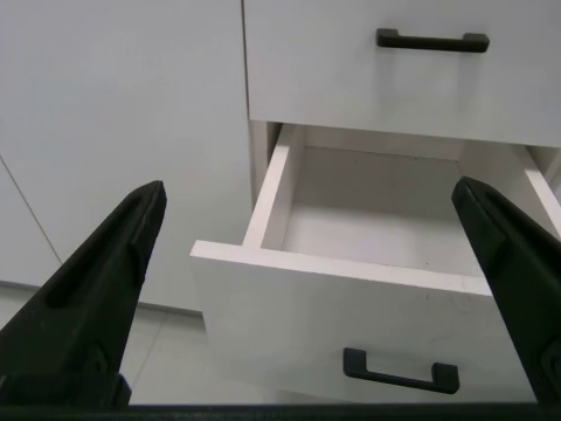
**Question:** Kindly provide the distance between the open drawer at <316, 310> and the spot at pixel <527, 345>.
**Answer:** Around 9.2 inches.

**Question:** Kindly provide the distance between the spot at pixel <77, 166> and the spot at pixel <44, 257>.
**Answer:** Around 10.0 inches.

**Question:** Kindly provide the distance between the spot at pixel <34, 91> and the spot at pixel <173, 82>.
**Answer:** Around 7.3 inches.

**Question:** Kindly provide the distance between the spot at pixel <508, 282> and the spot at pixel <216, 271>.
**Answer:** Around 9.2 inches.

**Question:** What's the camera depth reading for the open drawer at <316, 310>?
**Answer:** 12.6 inches, roughly.

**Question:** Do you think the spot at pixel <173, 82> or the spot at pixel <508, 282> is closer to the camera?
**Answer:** Pretty sure it's the spot at pixel <508, 282>.

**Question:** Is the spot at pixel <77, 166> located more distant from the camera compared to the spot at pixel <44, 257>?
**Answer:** no

